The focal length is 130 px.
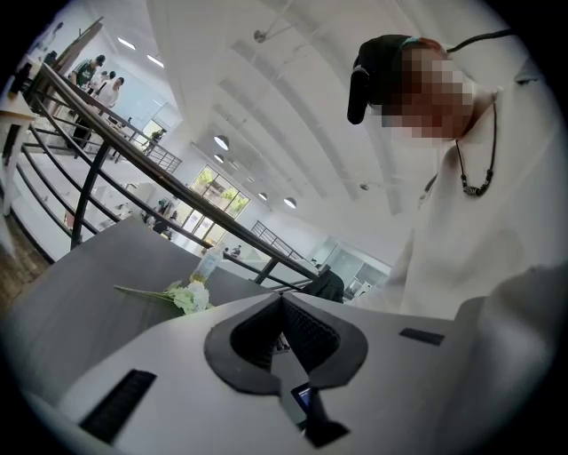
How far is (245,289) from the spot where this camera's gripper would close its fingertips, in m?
0.72

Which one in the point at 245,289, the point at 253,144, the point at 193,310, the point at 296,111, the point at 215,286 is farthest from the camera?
the point at 253,144

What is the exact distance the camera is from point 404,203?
7.909ft

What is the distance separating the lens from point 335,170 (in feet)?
10.13

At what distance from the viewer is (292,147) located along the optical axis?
343.7 cm

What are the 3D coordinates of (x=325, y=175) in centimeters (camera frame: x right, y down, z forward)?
(126.3, -152.8, 366.8)

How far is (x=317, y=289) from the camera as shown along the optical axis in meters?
1.04

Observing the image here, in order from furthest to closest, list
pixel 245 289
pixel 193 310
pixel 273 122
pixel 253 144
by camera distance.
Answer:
pixel 253 144 → pixel 273 122 → pixel 245 289 → pixel 193 310

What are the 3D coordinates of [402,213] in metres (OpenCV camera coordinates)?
(3.007, -0.360, 2.697)

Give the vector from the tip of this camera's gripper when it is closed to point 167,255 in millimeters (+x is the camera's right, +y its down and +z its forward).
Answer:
(-502, 65, 366)

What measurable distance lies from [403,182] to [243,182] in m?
5.76

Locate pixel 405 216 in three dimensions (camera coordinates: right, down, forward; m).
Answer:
(3.062, -0.292, 2.660)

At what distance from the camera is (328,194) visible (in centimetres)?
429.7

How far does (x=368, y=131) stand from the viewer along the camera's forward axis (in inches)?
69.95

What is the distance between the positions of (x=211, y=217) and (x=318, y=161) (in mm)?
3439

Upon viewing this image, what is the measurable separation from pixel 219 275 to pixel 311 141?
3.38 m

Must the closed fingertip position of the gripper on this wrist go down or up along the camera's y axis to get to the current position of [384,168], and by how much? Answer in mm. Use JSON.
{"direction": "up", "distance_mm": 1237}

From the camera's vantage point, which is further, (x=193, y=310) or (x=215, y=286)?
(x=215, y=286)

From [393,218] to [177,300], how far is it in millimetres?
4456

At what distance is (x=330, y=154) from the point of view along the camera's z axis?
9.297ft

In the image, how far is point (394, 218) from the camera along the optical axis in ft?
10.17

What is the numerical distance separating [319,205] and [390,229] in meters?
2.60

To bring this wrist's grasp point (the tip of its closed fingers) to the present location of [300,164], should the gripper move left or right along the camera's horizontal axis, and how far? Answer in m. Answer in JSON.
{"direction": "right", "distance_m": 0.544}

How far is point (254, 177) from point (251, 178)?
0.13 metres

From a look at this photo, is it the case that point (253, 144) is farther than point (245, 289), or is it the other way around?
point (253, 144)

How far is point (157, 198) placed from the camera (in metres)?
4.24

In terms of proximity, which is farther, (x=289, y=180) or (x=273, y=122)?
(x=289, y=180)
